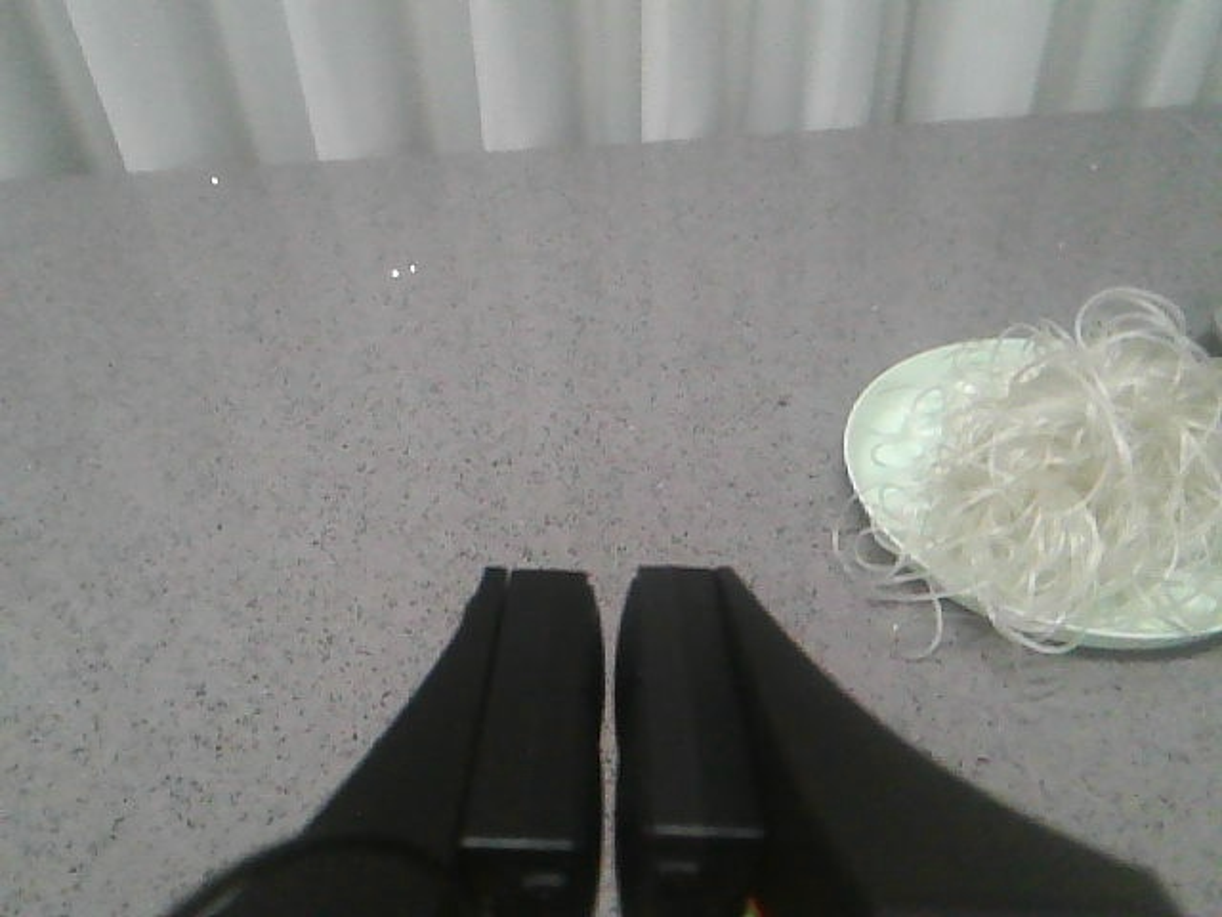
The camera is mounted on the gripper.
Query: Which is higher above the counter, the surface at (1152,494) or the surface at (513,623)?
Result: the surface at (513,623)
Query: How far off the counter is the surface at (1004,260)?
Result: roughly 0.0 in
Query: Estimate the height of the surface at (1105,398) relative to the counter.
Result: roughly 3.1 in
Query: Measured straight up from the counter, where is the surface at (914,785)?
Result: roughly 9.2 in
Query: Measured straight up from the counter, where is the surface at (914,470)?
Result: roughly 0.8 in
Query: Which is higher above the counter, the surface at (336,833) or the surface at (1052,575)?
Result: the surface at (336,833)
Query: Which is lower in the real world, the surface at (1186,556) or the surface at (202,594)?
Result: the surface at (202,594)
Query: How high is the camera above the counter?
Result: roughly 12.0 in
